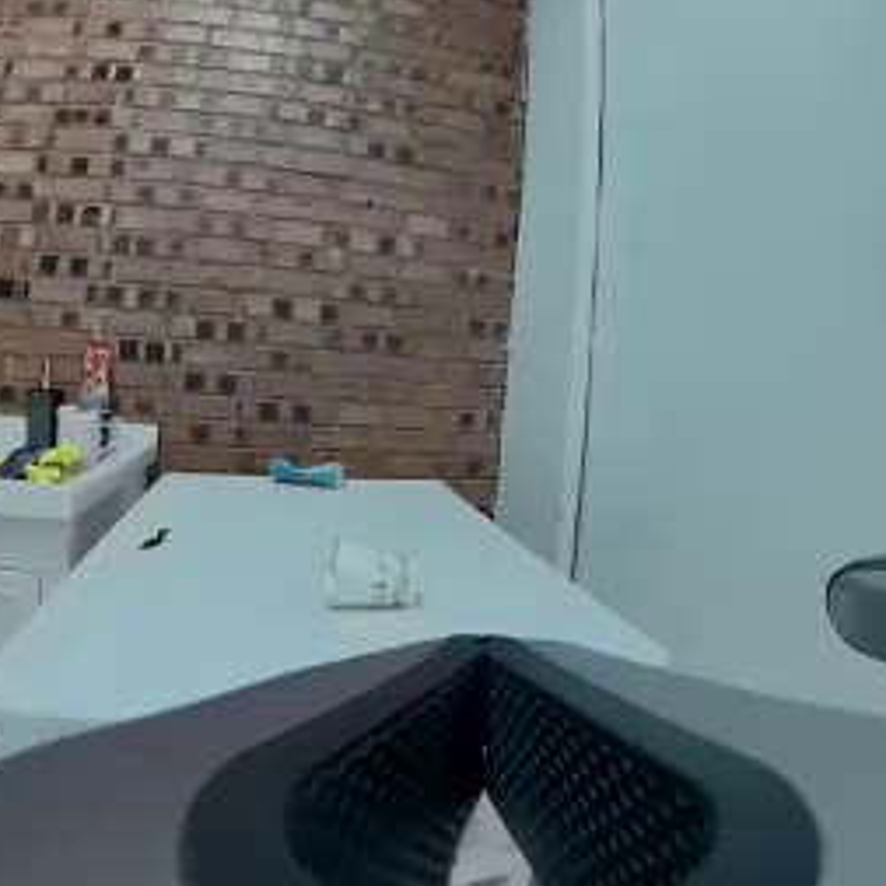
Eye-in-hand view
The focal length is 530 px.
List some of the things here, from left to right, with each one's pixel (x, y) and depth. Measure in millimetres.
1. white cup: [85, 428]; 889 mm
2. white cup: [358, 576]; 504 mm

